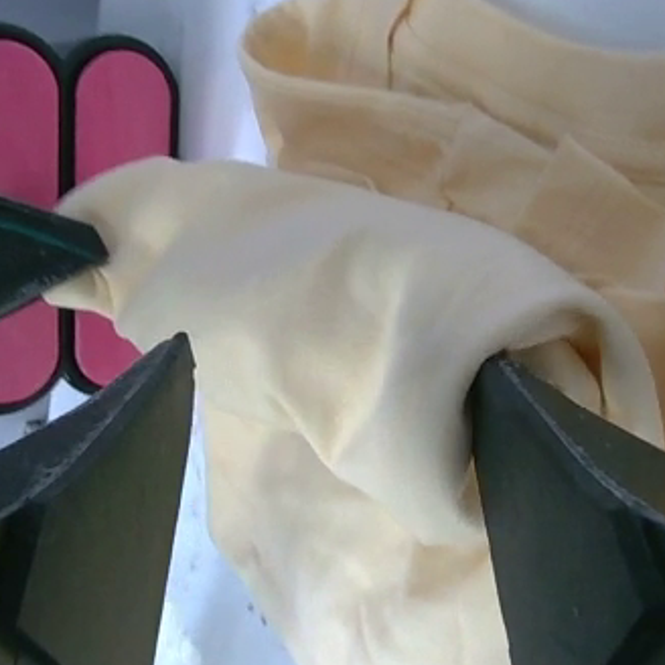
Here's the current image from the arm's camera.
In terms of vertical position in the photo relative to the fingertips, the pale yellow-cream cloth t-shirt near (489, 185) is further up.
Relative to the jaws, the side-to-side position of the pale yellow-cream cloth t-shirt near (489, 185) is 5 centimetres to the right.
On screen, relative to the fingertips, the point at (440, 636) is lower.
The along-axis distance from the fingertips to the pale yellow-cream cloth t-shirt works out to 9 centimetres.
